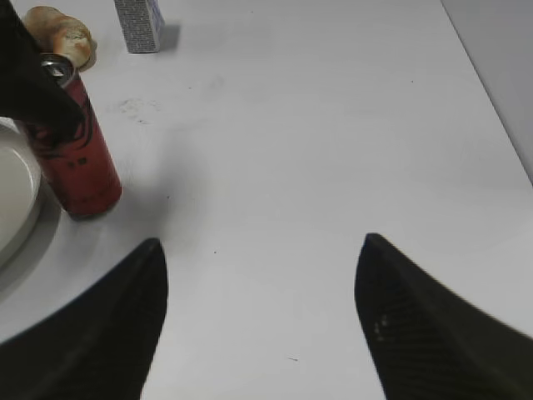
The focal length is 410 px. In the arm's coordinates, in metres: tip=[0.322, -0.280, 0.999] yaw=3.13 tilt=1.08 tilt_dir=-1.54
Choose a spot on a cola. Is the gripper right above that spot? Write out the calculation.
Cola: at (76, 159)
Where the gripper would land: below the picture
Gap right in the picture: about -0.161 m
Gap up in the picture: about 0.170 m
Picture right, in the arm's axes = (cos(yaw), sin(yaw)) = (cos(3.13), sin(3.13)) = (-1.000, 0.012)
Picture up, in the arm's axes = (-sin(yaw), cos(yaw)) = (-0.012, -1.000)
Move = gap right * picture right + gap up * picture up = -0.161 * (-1.000, 0.012) + 0.170 * (-0.012, -1.000) = (0.159, -0.172) m
Target = tip + move = (0.322, -0.280) + (0.159, -0.172) = (0.481, -0.452) m
Distance to move = sqrt(0.159^2 + (-0.172)^2) = 0.234 m
Lined up (within 0.02 m)? 0.234 >= 0.02, so no
